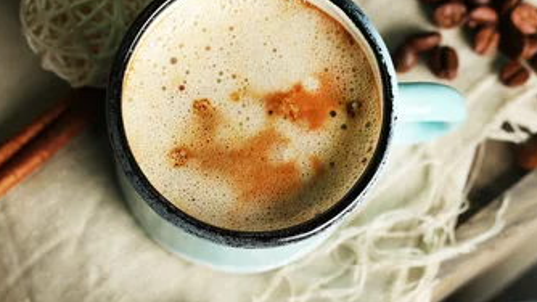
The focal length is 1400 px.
what's the real distance the blue enamel mug at (293, 240) to the rattan ball at (79, 15)
Measure in centimetres. Round it. Digits only.
=> 10
